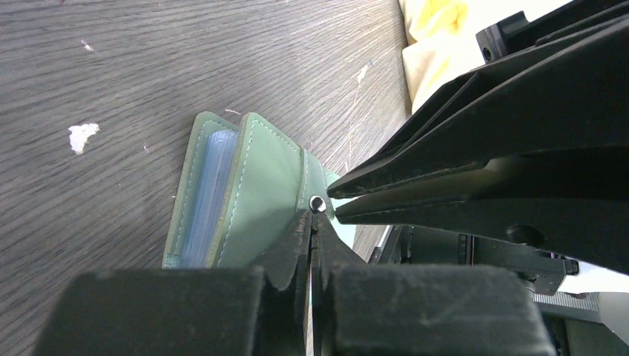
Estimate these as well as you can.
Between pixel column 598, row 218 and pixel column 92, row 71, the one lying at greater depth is pixel column 92, row 71.
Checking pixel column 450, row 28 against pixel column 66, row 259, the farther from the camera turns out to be pixel column 450, row 28.
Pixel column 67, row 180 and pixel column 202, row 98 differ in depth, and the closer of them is pixel column 67, row 180.
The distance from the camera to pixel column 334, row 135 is 9.4 inches.
